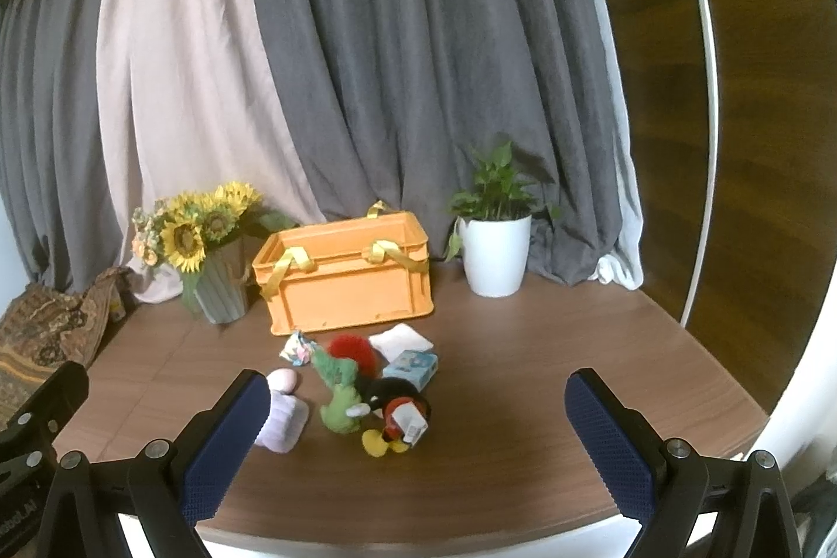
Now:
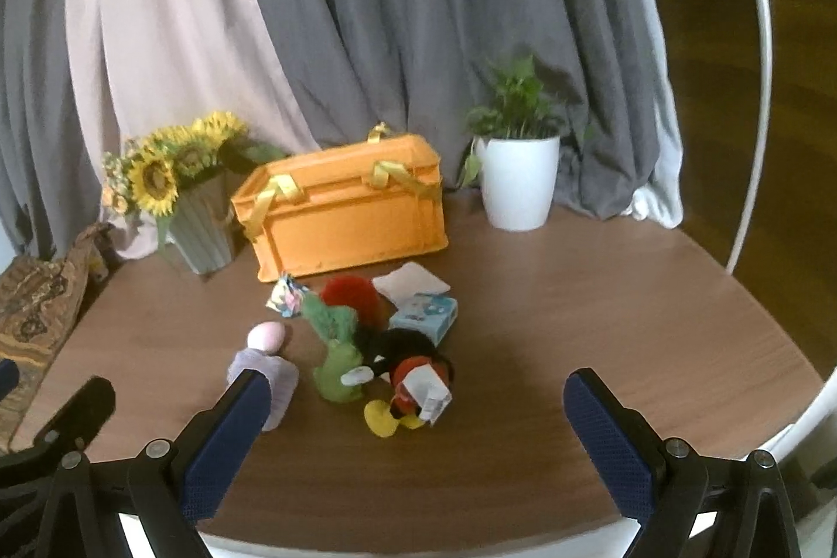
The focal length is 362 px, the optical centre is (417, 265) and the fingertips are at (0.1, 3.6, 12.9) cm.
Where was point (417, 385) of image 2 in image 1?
[403, 418]
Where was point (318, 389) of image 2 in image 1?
[325, 422]
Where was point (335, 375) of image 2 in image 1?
[339, 410]
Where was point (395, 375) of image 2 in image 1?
[386, 410]
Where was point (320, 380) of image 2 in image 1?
[326, 416]
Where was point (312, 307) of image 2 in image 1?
[320, 358]
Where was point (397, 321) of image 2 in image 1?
[389, 371]
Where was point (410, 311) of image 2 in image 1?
[399, 364]
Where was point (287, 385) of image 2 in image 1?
[299, 419]
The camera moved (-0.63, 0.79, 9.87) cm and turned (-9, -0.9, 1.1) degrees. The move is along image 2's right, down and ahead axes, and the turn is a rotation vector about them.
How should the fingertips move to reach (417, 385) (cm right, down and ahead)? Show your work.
In image 1: (403, 418)
Lens distortion: too large to triangulate
Depth by eye: about 25.3 cm
Right of the camera: about 0.0 cm
Down from the camera: about 8.7 cm
From the fingertips = (right, down, depth) - fingertips = (0.0, 8.7, 25.3) - (0.1, 3.6, 12.9) = (-0.1, 5.1, 12.4) cm
Between the fingers? no
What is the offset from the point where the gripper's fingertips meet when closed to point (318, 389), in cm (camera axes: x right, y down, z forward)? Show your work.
In image 1: (325, 422)
Lens distortion: too large to triangulate
Depth by eye: about 32.7 cm
Right of the camera: about -9.5 cm
Down from the camera: about 12.0 cm
From the fingertips = (right, down, depth) - fingertips = (-9.5, 12.0, 32.7) - (0.1, 3.6, 12.9) = (-9.6, 8.4, 19.8) cm
Between the fingers? no
